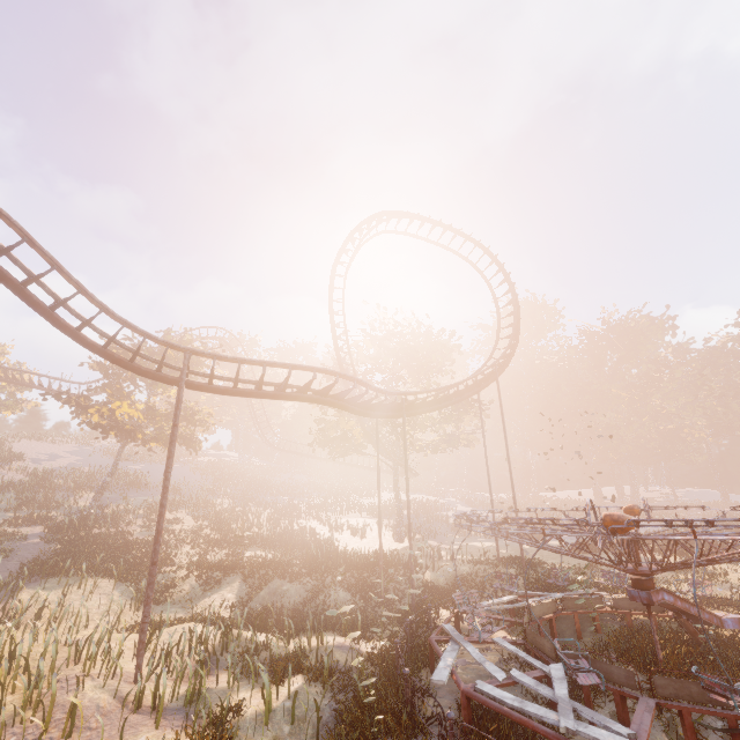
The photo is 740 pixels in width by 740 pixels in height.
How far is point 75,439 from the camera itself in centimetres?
5716

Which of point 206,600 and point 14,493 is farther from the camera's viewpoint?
point 14,493

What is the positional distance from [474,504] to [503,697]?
157 ft

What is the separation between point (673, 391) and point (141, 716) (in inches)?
3101

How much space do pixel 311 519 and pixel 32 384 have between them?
32.3m

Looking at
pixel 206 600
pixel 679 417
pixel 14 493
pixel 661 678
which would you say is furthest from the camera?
pixel 679 417

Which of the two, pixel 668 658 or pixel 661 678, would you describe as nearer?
pixel 661 678

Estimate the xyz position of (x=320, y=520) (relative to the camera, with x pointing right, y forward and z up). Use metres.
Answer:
(-4.52, 34.00, -13.87)

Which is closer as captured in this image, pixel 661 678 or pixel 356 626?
pixel 661 678

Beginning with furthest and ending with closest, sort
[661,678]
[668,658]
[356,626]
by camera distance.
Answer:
[356,626], [668,658], [661,678]

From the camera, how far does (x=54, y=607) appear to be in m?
15.5

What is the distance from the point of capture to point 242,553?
23109mm

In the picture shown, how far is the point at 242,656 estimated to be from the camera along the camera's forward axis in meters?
12.0

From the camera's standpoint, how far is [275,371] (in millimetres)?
77625

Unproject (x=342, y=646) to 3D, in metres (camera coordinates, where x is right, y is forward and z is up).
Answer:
(-0.93, 12.65, -9.47)

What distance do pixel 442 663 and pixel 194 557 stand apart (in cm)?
1955

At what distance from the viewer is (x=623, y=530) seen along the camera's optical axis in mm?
7535

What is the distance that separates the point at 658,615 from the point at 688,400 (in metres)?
64.3

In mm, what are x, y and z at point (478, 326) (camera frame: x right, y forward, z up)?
(22498, 77000, 9023)

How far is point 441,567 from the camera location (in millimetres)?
20516

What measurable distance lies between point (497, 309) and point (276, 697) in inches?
979

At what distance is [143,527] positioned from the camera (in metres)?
27.7

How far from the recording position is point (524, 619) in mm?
10984
